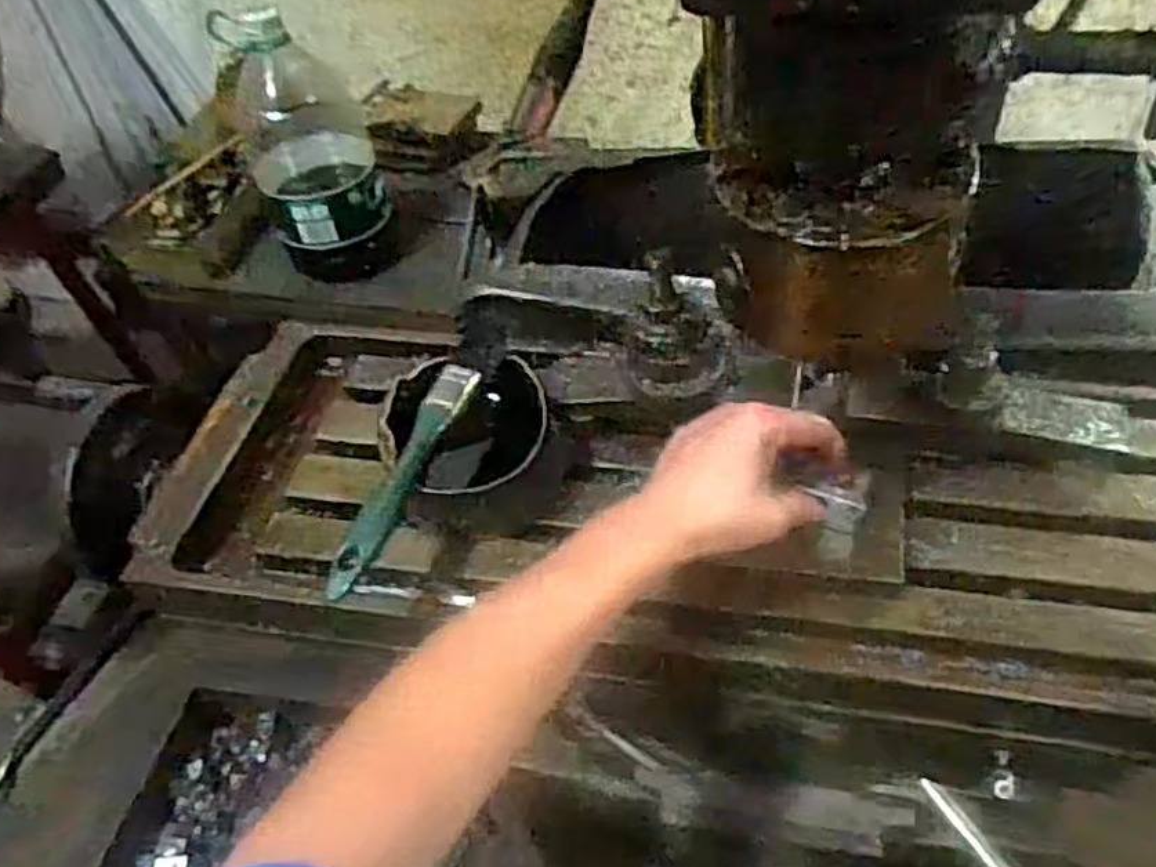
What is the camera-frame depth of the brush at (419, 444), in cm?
51.9
